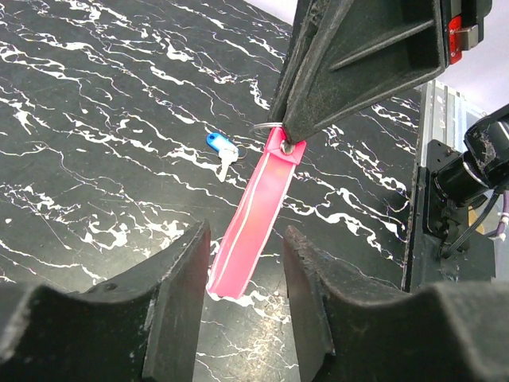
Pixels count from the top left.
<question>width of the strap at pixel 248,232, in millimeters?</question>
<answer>20 mm</answer>
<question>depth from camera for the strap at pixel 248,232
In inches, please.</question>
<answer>6.1 in</answer>
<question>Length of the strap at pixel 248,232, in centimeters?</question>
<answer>8.0 cm</answer>
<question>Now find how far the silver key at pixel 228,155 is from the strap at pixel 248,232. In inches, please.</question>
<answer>10.1 in</answer>
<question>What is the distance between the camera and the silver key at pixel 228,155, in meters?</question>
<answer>0.402 m</answer>
